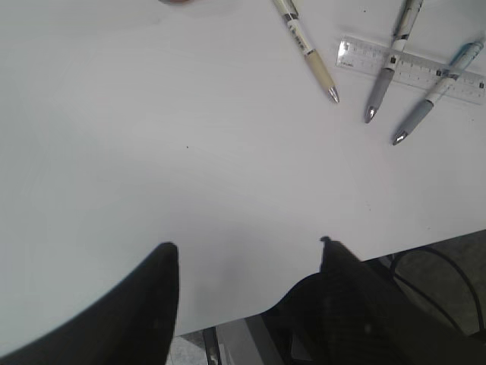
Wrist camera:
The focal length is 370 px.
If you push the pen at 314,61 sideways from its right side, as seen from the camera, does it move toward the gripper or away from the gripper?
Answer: toward the gripper
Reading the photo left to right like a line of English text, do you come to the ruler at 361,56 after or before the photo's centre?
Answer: after
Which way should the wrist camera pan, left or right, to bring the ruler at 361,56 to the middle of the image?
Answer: right
